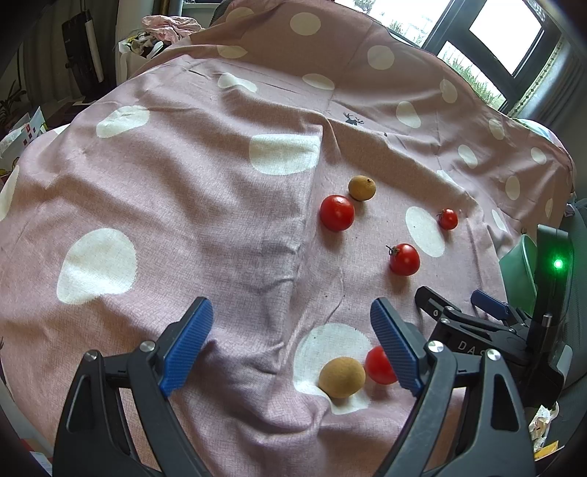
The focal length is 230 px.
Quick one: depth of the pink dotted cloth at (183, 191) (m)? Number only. 0.156
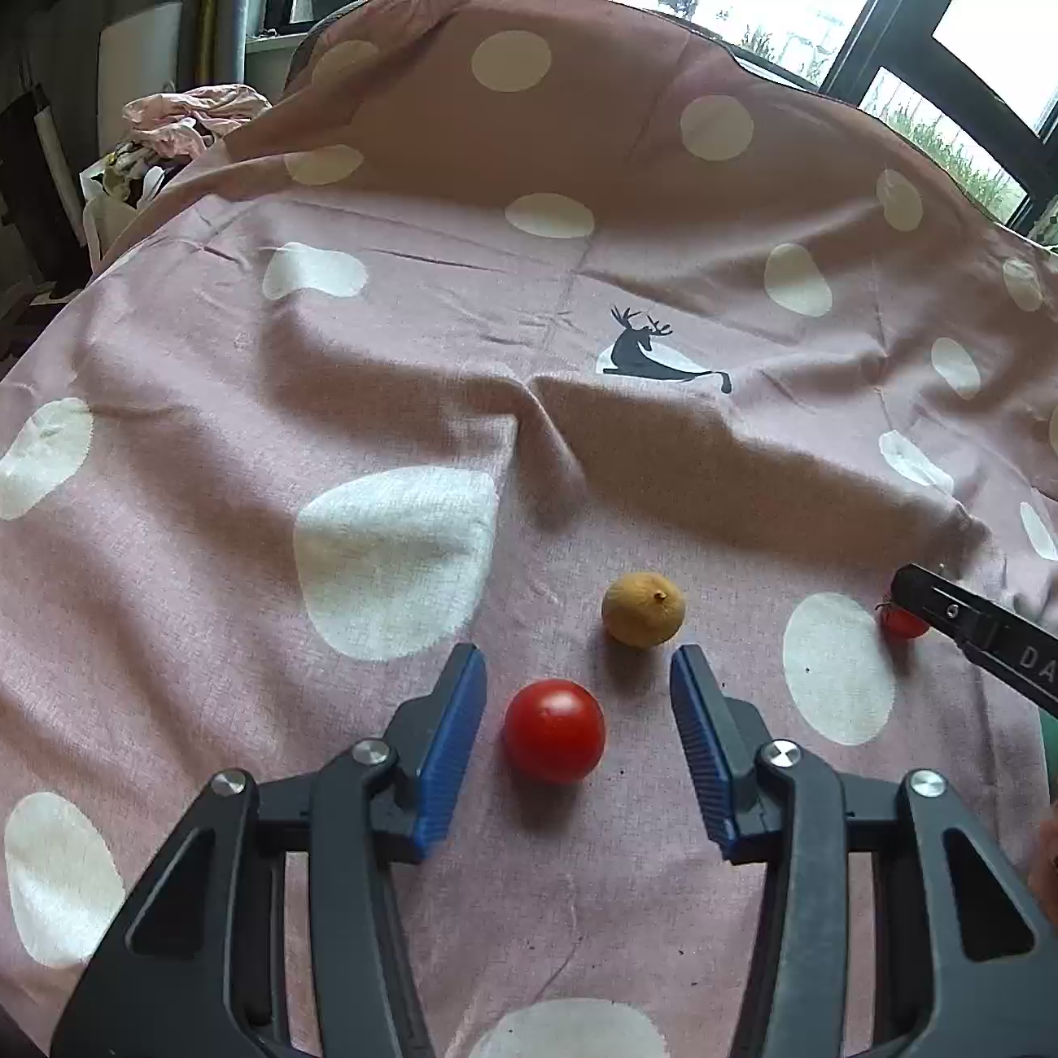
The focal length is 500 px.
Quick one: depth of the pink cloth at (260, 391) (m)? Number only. 0.175
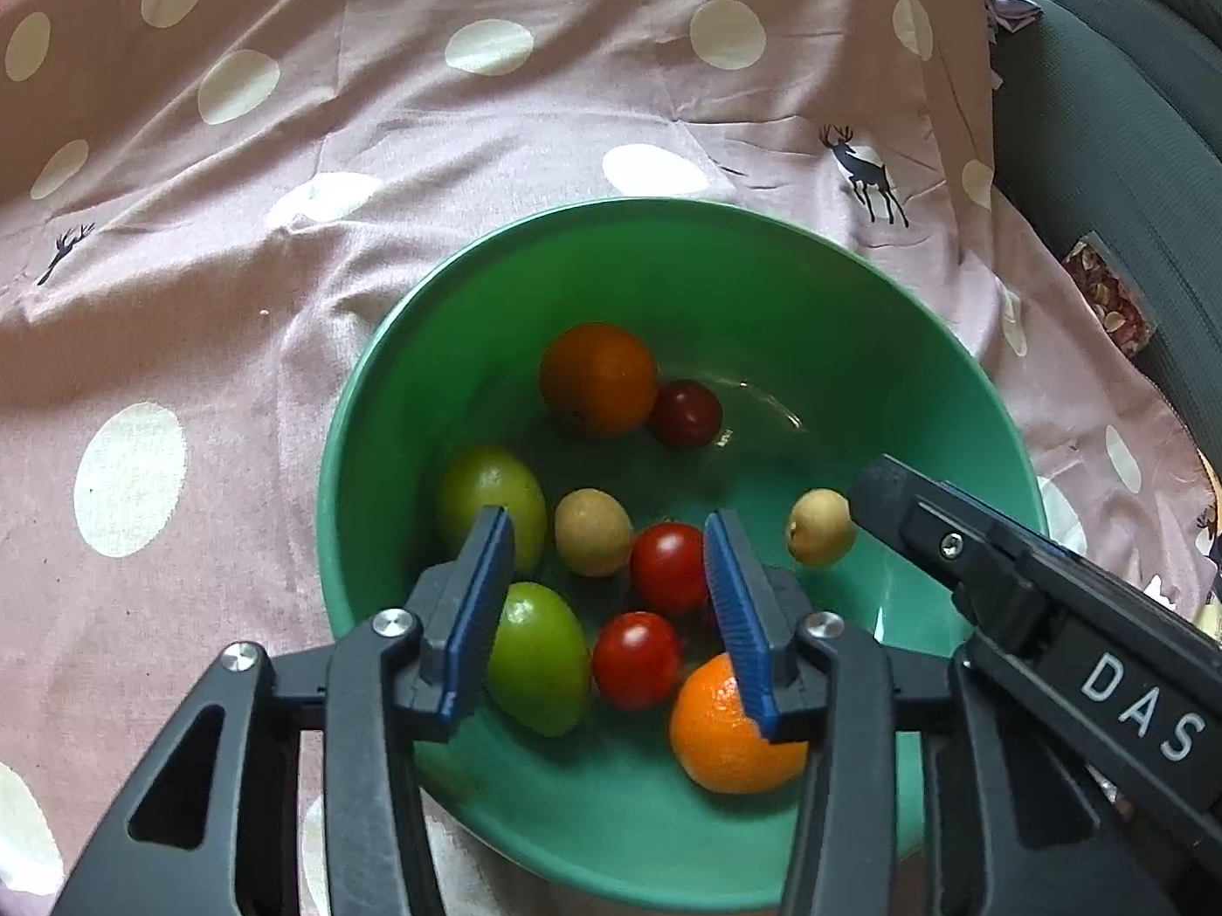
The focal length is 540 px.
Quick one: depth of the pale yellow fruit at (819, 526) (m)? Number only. 0.157
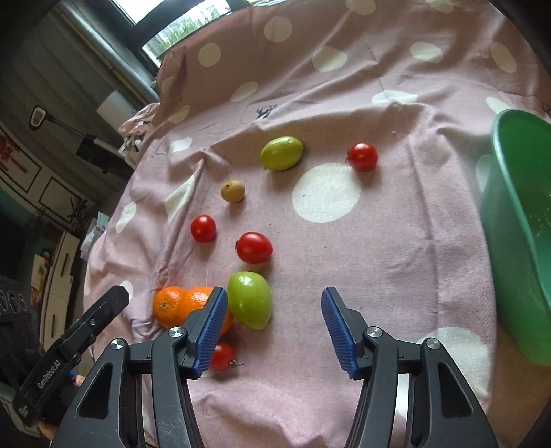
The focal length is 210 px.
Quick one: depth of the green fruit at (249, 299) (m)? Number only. 0.142
